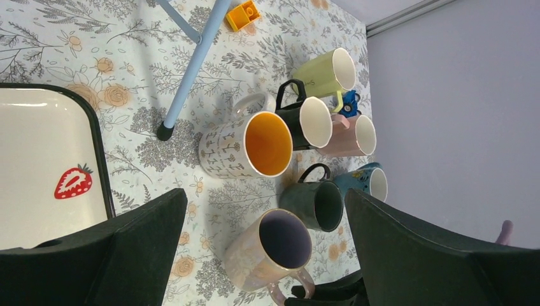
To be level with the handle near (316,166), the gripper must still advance 0.243 meters.
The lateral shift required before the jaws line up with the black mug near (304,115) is 0.054 meters right.
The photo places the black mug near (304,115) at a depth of 0.428 meters.
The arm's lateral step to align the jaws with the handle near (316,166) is 0.088 meters right.
